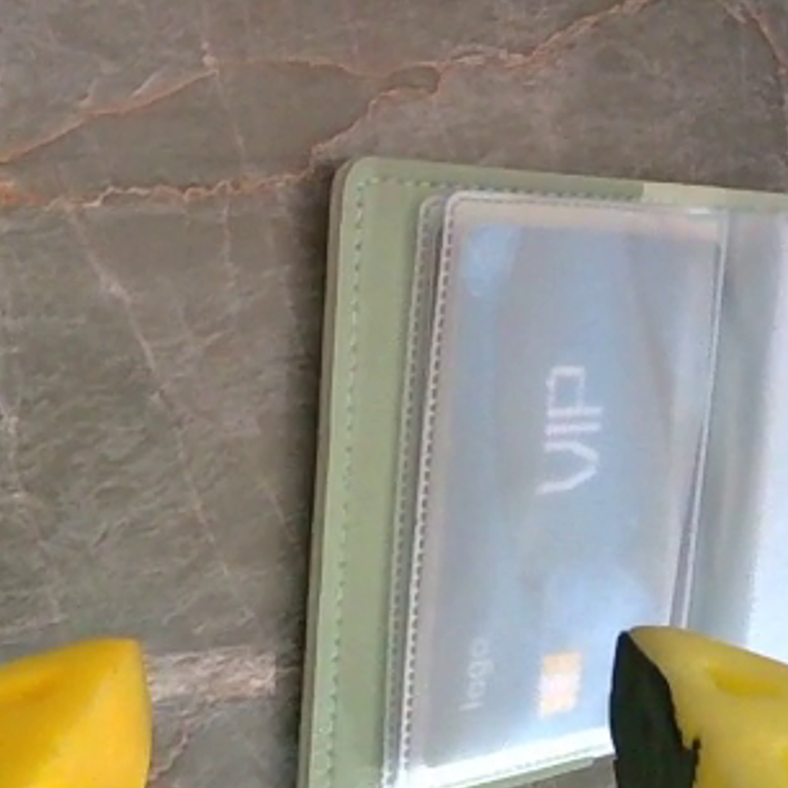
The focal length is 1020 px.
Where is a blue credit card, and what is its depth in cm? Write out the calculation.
Location: (575, 307)
Edges: (537, 764), (583, 205)
Apparent size = √((583 − 537)² + (764 − 205)²) = 561 px
Real size ≈ 9.4 cm
Depth = focal length × real size ÷ apparent size = 1020 × 9.4 ÷ 561 = 17.1 cm
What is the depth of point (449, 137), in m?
0.159
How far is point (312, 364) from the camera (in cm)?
15.2
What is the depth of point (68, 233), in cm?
13.3
